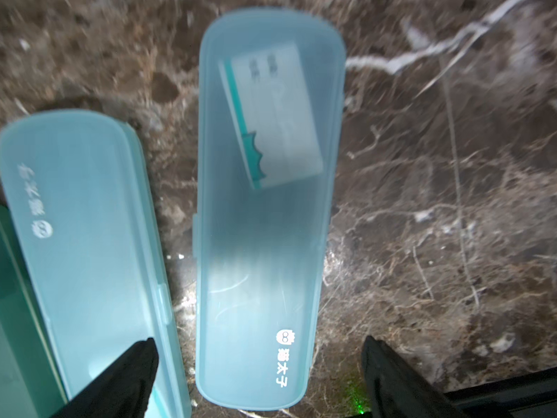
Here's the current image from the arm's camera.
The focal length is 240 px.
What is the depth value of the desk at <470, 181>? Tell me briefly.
The camera is 15.8 centimetres from the desk at <470, 181>.

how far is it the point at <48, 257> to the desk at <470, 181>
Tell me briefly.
The distance is about 26.1 centimetres.

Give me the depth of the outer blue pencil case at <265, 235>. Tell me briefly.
Approximately 14.2 centimetres.

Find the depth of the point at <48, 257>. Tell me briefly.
I'd estimate 12.8 centimetres.

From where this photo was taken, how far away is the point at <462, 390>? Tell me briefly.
The point at <462, 390> sits about 18.7 centimetres away.

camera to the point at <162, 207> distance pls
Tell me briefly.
It's 14.6 centimetres away.

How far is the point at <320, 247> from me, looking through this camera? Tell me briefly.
15.2 centimetres.

